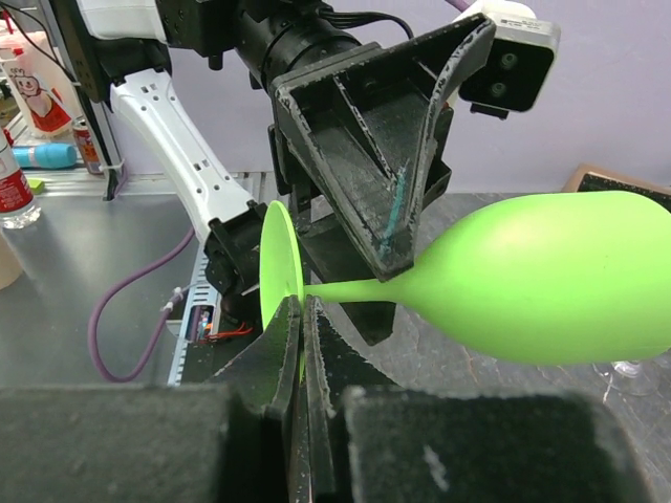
Find the depth of the surface at [5, 310].
Answer:
about 544 mm
How far away from the viewer does the surface at [605, 228] sit?
Answer:
about 183 mm
What depth would a depth sensor at the camera report for the surface at [582, 420]?
Answer:
about 34 mm
Which object, the surface at [606, 329] or the surface at [98, 332], has more distance to the camera?
Answer:
the surface at [98, 332]
In this picture, how far from the camera is the surface at [257, 64]?
Answer:
about 261 mm
please estimate depth for the surface at [402, 160]
Answer:
about 176 mm
